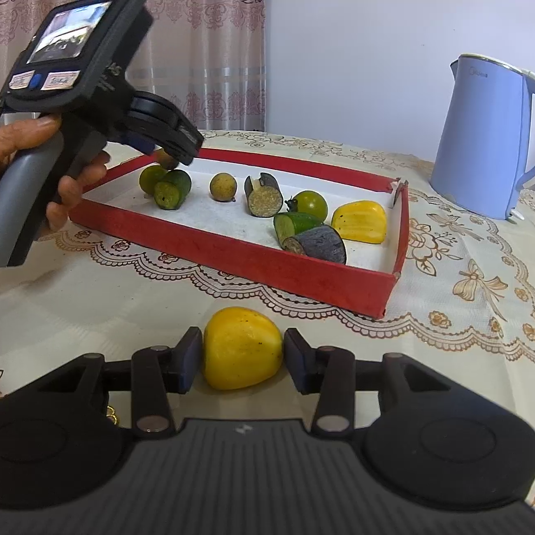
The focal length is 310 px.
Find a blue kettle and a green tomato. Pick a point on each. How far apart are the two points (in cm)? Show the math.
Blue kettle: pixel (491, 144), depth ≈ 29.2 cm
Green tomato: pixel (312, 204), depth ≈ 25.6 cm
Difference in the image plane ≈ 30.0 cm
Depth difference = 29.2 − 25.6 = 3.6 cm
Total distance = √(difference in the image plane² + depth difference²) = √(30.0² + 3.6²) = 30.2 cm
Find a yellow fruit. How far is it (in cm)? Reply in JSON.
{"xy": [361, 220], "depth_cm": 24.3}
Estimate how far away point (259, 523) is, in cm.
3.3
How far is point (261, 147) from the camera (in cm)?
51.5
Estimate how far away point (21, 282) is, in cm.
20.9
